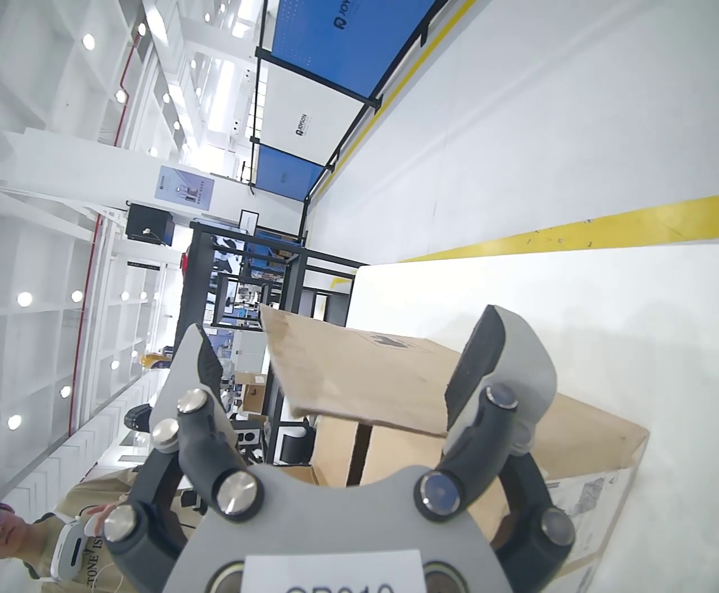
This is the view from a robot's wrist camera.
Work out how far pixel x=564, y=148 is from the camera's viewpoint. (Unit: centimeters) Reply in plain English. Roughly 88 centimeters from the viewpoint.
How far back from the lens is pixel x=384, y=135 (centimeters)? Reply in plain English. Close to 237 centimeters.
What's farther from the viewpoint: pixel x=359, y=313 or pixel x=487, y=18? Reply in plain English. My answer is pixel x=487, y=18.
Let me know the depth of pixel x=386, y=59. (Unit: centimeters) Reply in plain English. Depth: 213 centimeters.
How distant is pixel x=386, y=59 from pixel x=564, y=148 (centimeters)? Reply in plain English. Around 197 centimeters, point to point.
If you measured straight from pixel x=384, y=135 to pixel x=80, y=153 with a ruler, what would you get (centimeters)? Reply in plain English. About 398 centimeters, straight-line.
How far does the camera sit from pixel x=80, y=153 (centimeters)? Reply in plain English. Depth: 335 centimeters.
